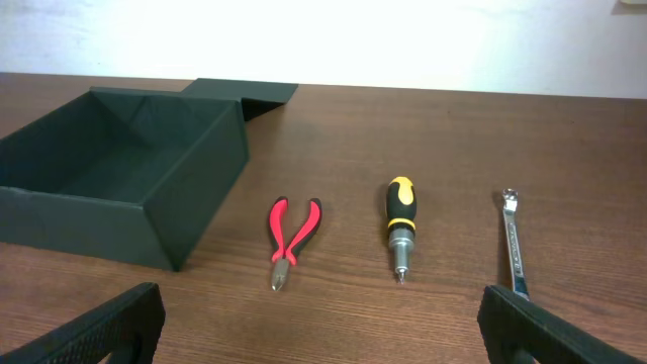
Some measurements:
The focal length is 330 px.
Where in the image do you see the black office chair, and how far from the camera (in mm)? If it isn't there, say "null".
null
